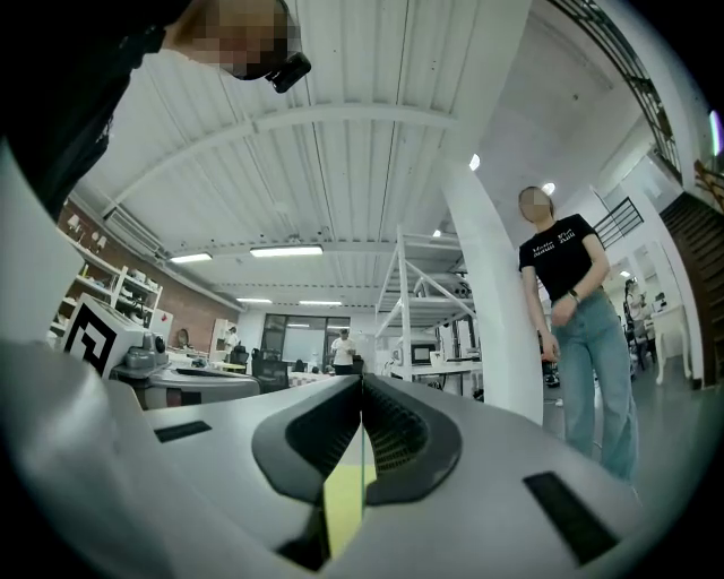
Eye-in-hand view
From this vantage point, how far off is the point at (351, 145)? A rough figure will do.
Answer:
about 134 centimeters
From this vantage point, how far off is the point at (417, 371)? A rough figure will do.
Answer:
about 83 centimeters
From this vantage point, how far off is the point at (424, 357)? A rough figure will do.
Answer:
about 116 centimeters
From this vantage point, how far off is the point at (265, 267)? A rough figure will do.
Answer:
about 357 centimeters
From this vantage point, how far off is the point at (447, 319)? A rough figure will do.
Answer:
about 150 centimeters
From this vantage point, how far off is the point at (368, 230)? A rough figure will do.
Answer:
about 249 centimeters
